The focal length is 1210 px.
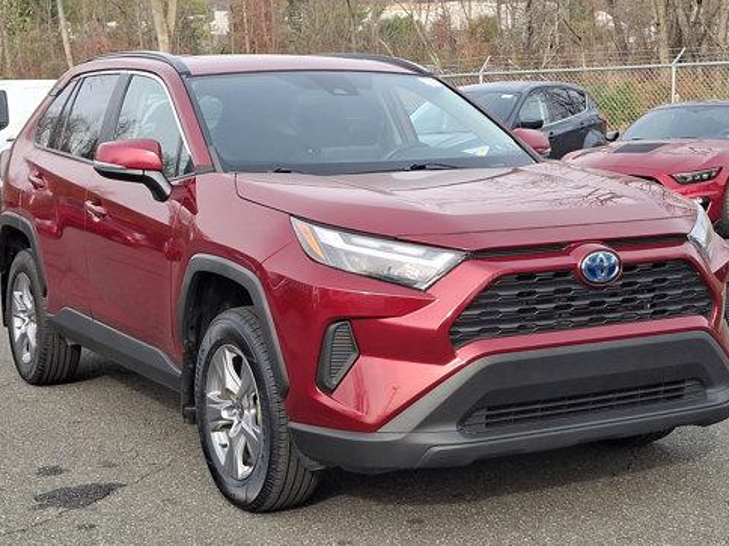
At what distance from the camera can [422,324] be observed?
12.5 ft

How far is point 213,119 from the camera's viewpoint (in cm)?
504

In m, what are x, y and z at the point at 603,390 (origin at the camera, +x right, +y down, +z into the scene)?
(0.79, 0.39, 4.02)

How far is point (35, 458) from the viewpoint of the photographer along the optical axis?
17.2 feet

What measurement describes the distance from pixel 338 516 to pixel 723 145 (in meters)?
9.32

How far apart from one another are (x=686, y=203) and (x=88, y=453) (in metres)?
2.74

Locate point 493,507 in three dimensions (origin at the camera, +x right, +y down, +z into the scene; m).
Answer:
(0.47, 0.86, 4.41)

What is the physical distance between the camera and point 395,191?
14.2 ft

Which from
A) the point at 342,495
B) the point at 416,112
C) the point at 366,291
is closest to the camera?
the point at 366,291

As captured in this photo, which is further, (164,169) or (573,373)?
(164,169)

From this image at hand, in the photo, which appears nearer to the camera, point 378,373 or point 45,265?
point 378,373

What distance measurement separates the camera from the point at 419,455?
12.7 feet

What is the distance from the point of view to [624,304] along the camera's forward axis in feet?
13.3

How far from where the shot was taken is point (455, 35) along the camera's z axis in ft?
142

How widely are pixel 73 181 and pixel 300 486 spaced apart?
7.39ft

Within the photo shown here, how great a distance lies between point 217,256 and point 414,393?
0.99 meters

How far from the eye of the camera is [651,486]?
4.62m

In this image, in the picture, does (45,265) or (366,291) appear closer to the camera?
(366,291)

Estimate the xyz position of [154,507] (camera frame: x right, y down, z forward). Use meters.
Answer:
(-0.79, 0.88, 4.53)

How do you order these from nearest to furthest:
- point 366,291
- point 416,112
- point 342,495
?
point 366,291
point 342,495
point 416,112

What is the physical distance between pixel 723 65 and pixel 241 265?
17439mm

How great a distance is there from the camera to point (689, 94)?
21340 mm

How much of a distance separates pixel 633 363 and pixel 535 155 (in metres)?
1.63
